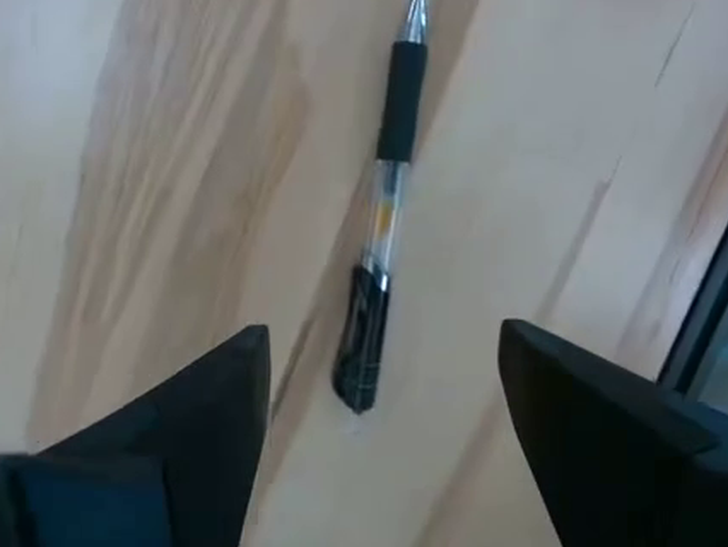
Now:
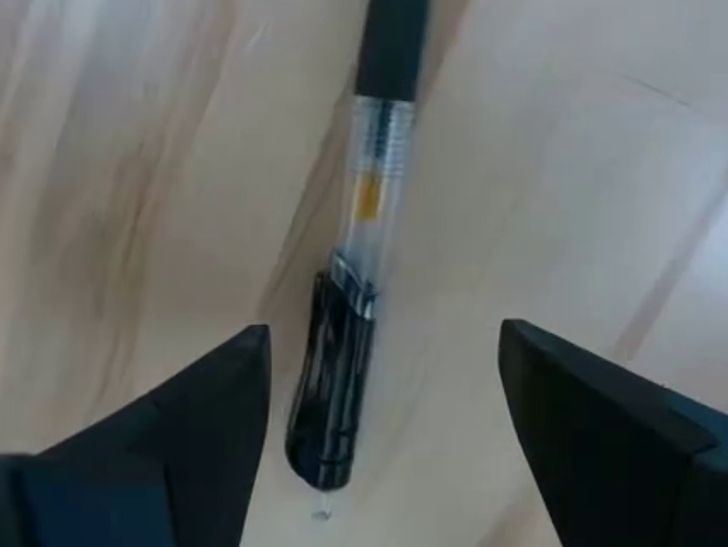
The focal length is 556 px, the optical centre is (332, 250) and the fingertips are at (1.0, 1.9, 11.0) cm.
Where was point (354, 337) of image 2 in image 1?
[378, 302]
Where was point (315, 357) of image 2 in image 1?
[352, 319]
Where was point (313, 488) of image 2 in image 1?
[351, 409]
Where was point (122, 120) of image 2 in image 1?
[238, 174]
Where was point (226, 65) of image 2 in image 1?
[302, 141]
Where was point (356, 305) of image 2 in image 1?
[379, 282]
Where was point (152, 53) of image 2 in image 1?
[259, 134]
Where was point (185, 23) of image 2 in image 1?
[279, 116]
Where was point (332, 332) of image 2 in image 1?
[365, 303]
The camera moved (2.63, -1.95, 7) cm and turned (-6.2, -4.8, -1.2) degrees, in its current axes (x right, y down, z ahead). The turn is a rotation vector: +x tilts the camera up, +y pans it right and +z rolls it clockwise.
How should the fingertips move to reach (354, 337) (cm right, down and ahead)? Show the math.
In image 1: (378, 302)
Lens distortion: small
Corrected for the turn = (378, 302) rotated by (6.2, 4.8, 1.2) degrees = (425, 243)
Parallax in y = 243 − 337 = -94 px
Pixels from centre = 243 − 250 = -7 px
Depth = (focal length × move down − pixels from centre × move ahead) / parallax = (556 × (-1.95) − (-7) × 7) / (-94) = (-1084.2 − (-49)) / (-94) = -1035.2 / (-94) = 11.0 cm
Right of the camera = (x − centre x) × depth / focal length = (354 − 332) × 11.0 / 556 = 0.4 cm
Down from the camera = (y − centre y) × depth / focal length = (337 − 250) × 11.0 / 556 = 1.7 cm
Offset = (right, down, depth) − fingertips = (0.4, 1.7, 11.0) − (1.0, 1.9, 11.0) = (-0.6, -0.2, 0.0) cm
Between the fingers? yes
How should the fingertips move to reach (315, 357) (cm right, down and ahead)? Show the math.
In image 1: (352, 319)
Lens distortion: small
Corrected for the turn = (352, 319) rotated by (6.2, 4.8, 1.2) degrees = (398, 260)
Parallax in y = 260 − 357 = -97 px
Pixels from centre = 260 − 250 = 10 px
Depth = (focal length × move down − pixels from centre × move ahead) / parallax = (556 × (-1.95) − 10 × 7) / (-97) = (-1084.2 − 70) / (-97) = -1154.2 / (-97) = 11.9 cm
Right of the camera = (x − centre x) × depth / focal length = (315 − 332) × 11.9 / 556 = -0.4 cm
Down from the camera = (y − centre y) × depth / focal length = (357 − 250) × 11.9 / 556 = 2.3 cm
Offset = (right, down, depth) − fingertips = (-0.4, 2.3, 11.9) − (1.0, 1.9, 11.0) = (-1.4, 0.4, 0.9) cm
Between the fingers? maybe
